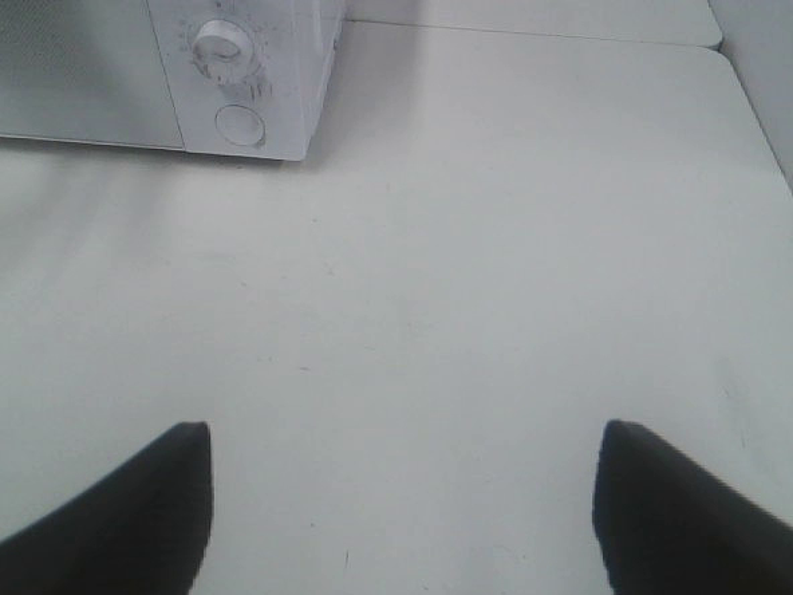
[request] what in-plane offset gets the end effector aligned with the round button @ [239, 123] in the wrist cam view
No need to be exact.
[reply] left: 11 cm; up: 1 cm
[request] Along the approach direction, how far must the gripper still advance to reach the round button @ [239, 123]? No need to be exact.
[reply] 41 cm
